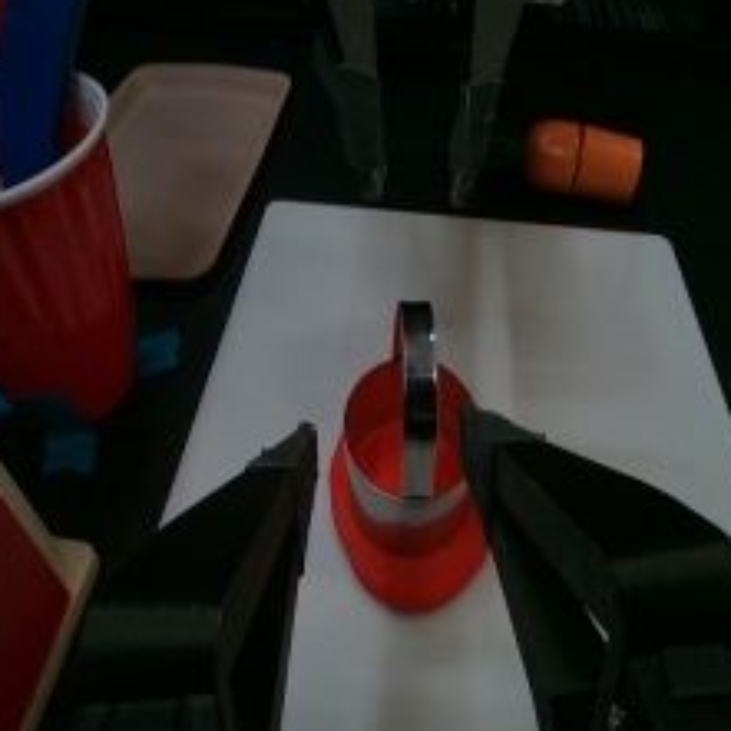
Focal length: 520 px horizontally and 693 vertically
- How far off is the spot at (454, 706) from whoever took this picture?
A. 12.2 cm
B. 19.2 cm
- B
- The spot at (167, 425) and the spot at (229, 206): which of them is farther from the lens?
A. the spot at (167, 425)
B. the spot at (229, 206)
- B
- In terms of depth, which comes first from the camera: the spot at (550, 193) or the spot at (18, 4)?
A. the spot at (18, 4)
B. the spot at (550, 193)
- A
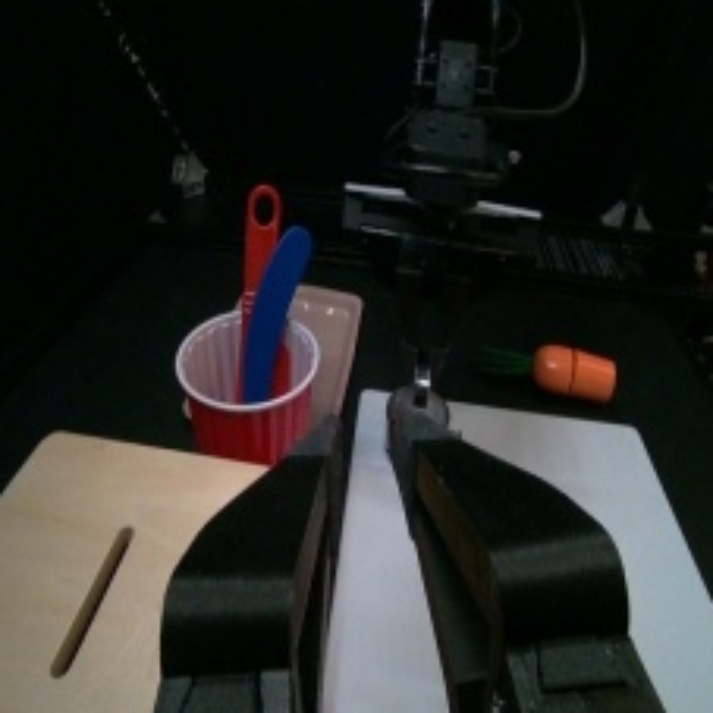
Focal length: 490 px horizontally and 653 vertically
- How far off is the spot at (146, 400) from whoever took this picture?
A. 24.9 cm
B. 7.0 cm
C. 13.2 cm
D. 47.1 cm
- D
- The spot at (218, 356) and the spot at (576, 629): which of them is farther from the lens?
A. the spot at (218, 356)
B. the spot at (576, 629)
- A
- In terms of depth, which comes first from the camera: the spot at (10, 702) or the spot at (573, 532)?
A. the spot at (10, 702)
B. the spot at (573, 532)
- B
